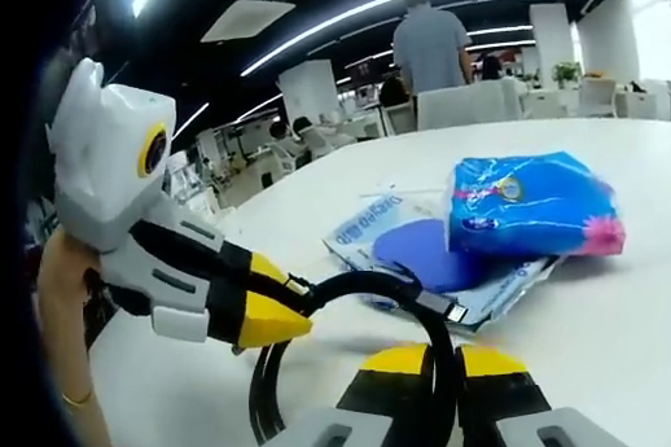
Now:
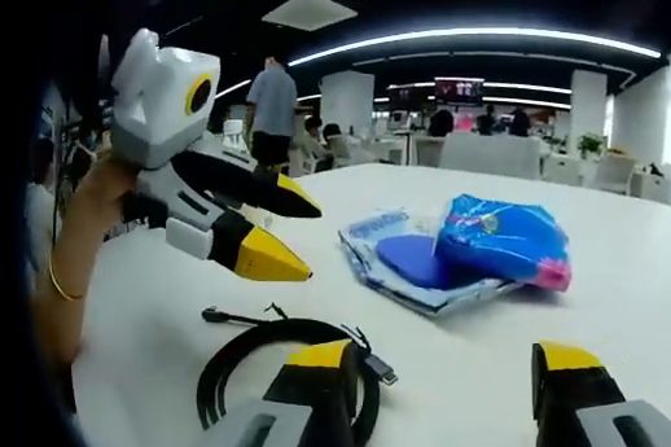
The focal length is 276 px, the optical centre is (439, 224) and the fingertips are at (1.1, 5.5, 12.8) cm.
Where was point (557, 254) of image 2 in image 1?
[603, 210]
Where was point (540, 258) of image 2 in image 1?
[585, 220]
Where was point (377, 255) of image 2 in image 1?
[377, 261]
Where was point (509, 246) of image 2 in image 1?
[543, 215]
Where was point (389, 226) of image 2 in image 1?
[381, 216]
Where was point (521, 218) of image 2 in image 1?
[546, 173]
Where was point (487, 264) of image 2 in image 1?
[523, 247]
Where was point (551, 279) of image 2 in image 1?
[604, 243]
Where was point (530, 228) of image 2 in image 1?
[561, 184]
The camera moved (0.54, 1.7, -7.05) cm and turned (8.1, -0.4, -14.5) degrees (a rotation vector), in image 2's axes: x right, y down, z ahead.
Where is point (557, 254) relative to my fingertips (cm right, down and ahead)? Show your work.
In image 1: (603, 210)
Lens distortion: too large to triangulate
Estimated depth ≈ 24.2 cm
Right of the camera ≈ 11.1 cm
Down from the camera ≈ 2.8 cm
From the fingertips = (right, down, depth) - fingertips = (11.1, 2.8, 24.2) - (1.1, 5.5, 12.8) = (10.0, -2.7, 11.4) cm
Is that point where the fingertips would close? no
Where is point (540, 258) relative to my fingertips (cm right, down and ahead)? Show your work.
In image 1: (585, 220)
Lens distortion: too large to triangulate
Estimated depth ≈ 24.4 cm
Right of the camera ≈ 9.5 cm
Down from the camera ≈ 3.2 cm
From the fingertips = (right, down, depth) - fingertips = (9.5, 3.2, 24.4) - (1.1, 5.5, 12.8) = (8.4, -2.3, 11.6) cm
Is that point where the fingertips would close? no
